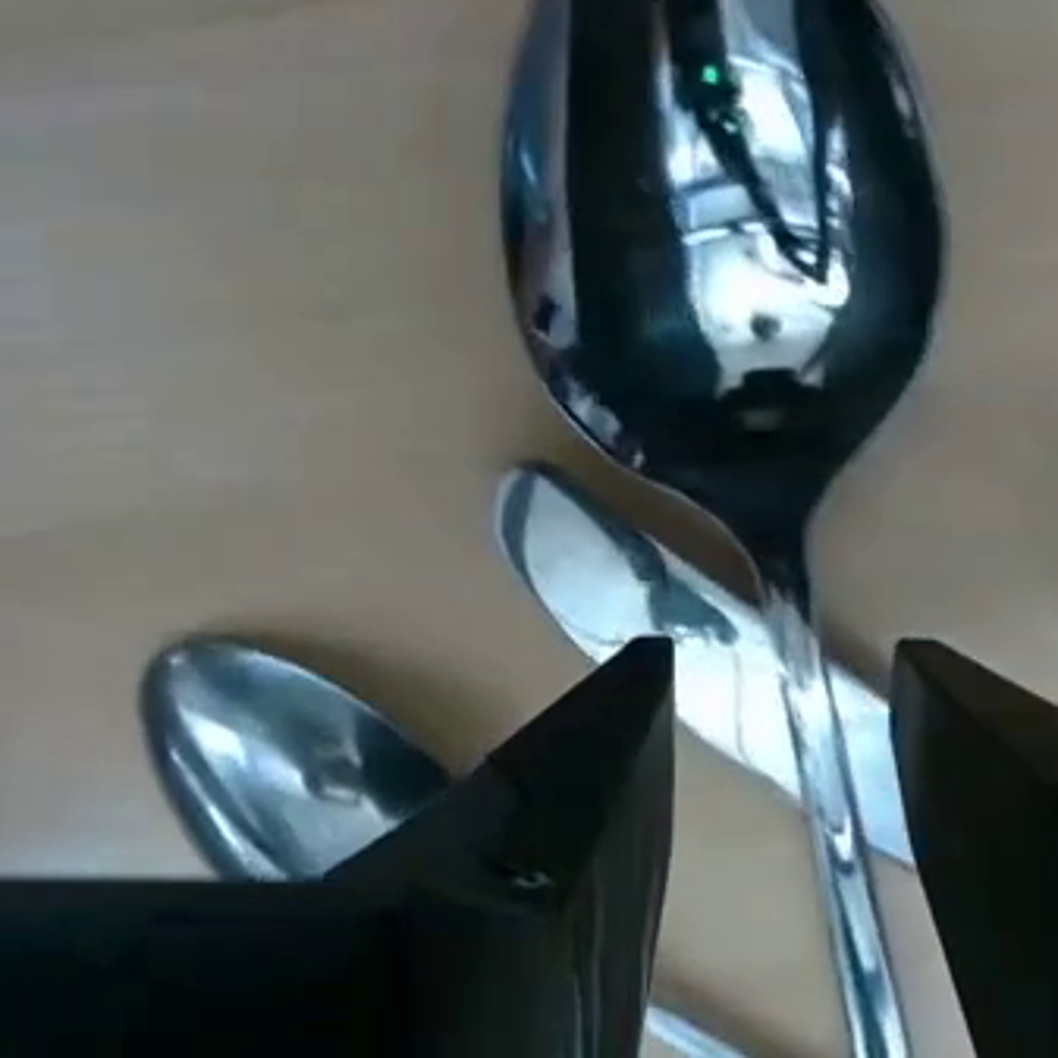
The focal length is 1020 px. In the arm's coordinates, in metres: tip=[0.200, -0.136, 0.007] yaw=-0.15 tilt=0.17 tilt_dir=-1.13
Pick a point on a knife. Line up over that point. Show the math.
Knife: pixel (620, 588)
Going straight down, the gripper lands at: (731, 602)
Gap right in the image ≈ -0.013 m
Gap up in the image ≈ 0.002 m
Image right, in the arm's axes = (cos(yaw), sin(yaw)) = (cos(-0.15), sin(-0.15)) = (0.989, -0.149)
Image up, in the arm's axes = (-sin(yaw), cos(yaw)) = (0.149, 0.989)
Move = gap right × image right + gap up × image up = -0.013 × (0.989, -0.149) + 0.002 × (0.149, 0.989) = (-0.013, 0.004) m
Goal = tip + move = (0.200, -0.136) + (-0.013, 0.004) = (0.187, -0.132) m
Distance to move = √((-0.013)² + 0.004²) = 0.014 m
Lined up to begin with (within 0.02 m)? 0.014 < 0.02, so yes
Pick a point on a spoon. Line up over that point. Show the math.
Spoon: pixel (296, 773)
Going straight down, the gripper lands at: (731, 602)
Gap right in the image ≈ -0.056 m
Gap up in the image ≈ -0.025 m
Image right, in the arm's axes = (cos(yaw), sin(yaw)) = (cos(-0.15), sin(-0.15)) = (0.989, -0.149)
Image up, in the arm's axes = (-sin(yaw), cos(yaw)) = (0.149, 0.989)
Move = gap right × image right + gap up × image up = -0.056 × (0.989, -0.149) + (-0.025) × (0.149, 0.989) = (-0.059, -0.016) m
Goal = tip + move = (0.200, -0.136) + (-0.059, -0.016) = (0.141, -0.152) m
Distance to move = √((-0.059)² + (-0.016)²) = 0.061 m
Lined up to begin with (within 0.02 m)? 0.061 ≥ 0.02, so no
